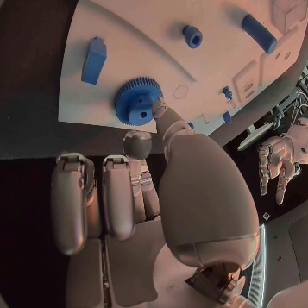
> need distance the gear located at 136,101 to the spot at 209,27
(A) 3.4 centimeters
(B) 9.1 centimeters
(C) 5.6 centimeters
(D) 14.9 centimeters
(B)
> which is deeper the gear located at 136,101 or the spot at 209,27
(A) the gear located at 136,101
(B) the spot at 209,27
(A)
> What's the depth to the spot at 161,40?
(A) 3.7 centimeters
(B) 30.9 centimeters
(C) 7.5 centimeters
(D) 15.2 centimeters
(C)
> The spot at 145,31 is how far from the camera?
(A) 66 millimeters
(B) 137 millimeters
(A)
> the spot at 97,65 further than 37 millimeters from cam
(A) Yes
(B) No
(A)
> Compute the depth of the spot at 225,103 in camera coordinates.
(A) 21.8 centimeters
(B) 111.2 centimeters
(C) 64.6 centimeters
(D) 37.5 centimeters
(A)
